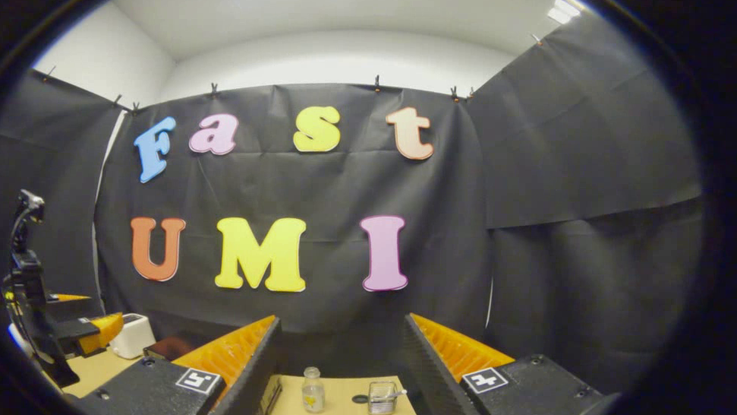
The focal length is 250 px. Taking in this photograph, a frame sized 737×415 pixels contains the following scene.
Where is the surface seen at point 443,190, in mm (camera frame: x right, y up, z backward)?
(296, 79, -917)

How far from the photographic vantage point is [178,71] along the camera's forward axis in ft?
3.583

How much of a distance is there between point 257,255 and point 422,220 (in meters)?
0.602

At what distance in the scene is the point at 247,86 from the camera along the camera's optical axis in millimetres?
1057

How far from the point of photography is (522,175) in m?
0.713

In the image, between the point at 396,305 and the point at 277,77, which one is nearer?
the point at 396,305

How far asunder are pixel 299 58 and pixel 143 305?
5.615 feet

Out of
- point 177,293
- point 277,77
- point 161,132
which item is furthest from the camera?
point 277,77

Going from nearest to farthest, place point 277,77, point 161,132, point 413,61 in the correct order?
point 161,132, point 277,77, point 413,61

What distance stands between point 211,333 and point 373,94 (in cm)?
136.1

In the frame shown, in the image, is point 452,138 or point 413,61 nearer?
point 452,138

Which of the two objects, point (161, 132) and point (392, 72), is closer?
point (161, 132)

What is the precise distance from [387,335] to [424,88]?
4.398 ft

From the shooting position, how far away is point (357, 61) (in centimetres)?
120.7

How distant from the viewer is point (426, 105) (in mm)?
1052

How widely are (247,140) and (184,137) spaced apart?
34.4cm

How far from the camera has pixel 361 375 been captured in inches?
27.27

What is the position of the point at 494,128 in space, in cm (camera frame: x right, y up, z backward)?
(54.1, 38.6, -87.2)

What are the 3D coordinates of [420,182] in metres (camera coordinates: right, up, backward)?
(0.201, 0.108, -0.903)

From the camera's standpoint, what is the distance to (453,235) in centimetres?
87.1

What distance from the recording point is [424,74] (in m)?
1.208

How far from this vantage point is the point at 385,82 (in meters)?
1.148

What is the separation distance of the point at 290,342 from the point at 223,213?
0.593m
